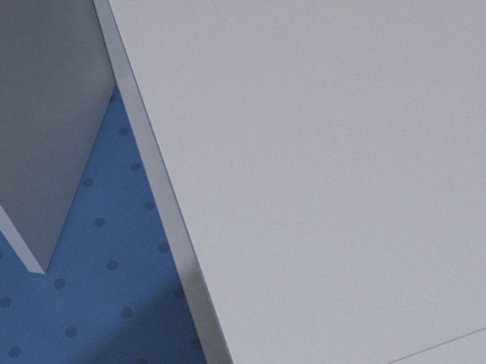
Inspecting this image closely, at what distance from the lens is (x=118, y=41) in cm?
60.2

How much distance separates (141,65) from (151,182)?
31.5cm

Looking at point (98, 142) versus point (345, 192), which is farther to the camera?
point (98, 142)

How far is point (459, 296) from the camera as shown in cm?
20.6

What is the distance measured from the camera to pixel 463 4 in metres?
0.278

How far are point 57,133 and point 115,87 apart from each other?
13.9 centimetres

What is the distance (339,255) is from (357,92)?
7.1cm

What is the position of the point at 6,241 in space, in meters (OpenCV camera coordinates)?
(-0.201, 0.051, 0.559)

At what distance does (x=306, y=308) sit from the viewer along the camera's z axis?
20.5 cm

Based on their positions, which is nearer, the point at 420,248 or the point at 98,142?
the point at 420,248

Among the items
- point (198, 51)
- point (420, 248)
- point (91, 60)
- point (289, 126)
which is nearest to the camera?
point (420, 248)

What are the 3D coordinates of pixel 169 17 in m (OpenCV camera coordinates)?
(-0.031, -0.070, 0.280)

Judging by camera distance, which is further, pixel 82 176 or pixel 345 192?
pixel 82 176

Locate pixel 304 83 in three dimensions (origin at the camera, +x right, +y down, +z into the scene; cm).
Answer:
(2.4, -3.8, 25.6)

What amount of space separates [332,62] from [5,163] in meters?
0.273

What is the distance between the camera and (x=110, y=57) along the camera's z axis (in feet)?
2.013

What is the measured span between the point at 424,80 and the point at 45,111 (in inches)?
12.93

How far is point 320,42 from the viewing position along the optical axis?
26.9 centimetres

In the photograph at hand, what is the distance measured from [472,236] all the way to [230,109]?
3.87 inches

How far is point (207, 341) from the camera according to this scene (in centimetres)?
49.2

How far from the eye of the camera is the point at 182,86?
0.258m

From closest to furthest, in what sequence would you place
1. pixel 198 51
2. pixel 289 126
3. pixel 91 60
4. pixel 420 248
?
pixel 420 248, pixel 289 126, pixel 198 51, pixel 91 60

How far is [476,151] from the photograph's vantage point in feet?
0.775
